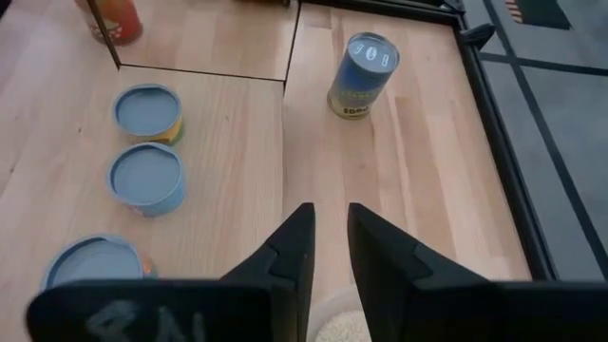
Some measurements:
Operator: If a person has spotted the blue-sided can near (370, 61), is looking rightward in the picture the right advice for finding the orange-sided can near (129, 33)?
Robot: No
Operator: For a viewer looking at a mirror reflection of this photo, which item sits on the right-hand side, the orange-sided can near (129, 33) or the blue-sided can near (370, 61)?
Robot: The orange-sided can
